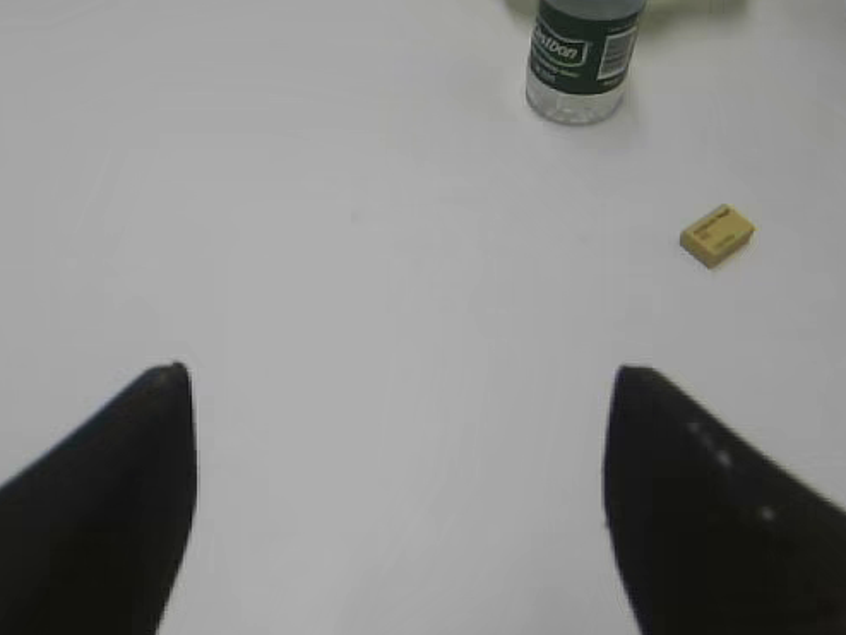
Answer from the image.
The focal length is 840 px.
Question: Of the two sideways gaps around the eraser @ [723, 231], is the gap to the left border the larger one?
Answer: Yes

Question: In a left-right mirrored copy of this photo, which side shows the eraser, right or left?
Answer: Left

